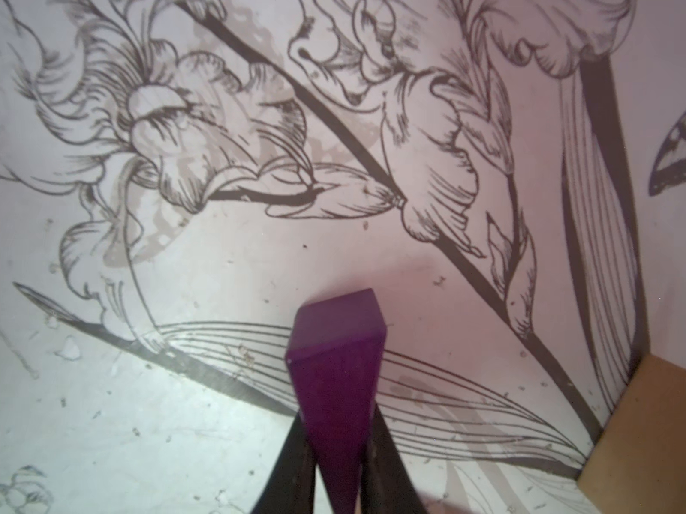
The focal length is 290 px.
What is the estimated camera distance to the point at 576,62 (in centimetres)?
9.4

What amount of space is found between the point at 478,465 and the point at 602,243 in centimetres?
9.3

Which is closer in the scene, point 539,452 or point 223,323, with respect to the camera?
point 223,323

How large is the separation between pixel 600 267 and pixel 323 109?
0.371ft

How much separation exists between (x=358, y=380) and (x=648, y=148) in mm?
126

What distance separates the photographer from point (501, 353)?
110 millimetres

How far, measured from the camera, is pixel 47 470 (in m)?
0.10

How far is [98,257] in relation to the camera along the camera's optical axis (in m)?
0.09

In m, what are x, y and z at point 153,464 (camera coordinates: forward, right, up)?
(0.102, -0.067, -0.068)

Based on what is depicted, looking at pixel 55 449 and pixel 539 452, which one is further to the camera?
pixel 539 452

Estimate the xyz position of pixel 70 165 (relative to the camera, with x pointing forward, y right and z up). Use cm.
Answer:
(8.2, -7.9, 2.5)

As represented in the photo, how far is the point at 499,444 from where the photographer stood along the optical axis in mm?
117

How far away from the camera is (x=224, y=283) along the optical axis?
9.3 cm

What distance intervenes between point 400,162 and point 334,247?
0.110 feet

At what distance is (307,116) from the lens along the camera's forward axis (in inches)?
3.44

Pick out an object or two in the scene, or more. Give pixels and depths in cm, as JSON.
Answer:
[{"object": "tan rectangular blocks", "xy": [673, 440], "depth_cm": 10.3}, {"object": "purple wedge", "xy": [336, 356], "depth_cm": 6.9}]

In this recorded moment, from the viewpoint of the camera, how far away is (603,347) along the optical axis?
0.12 m
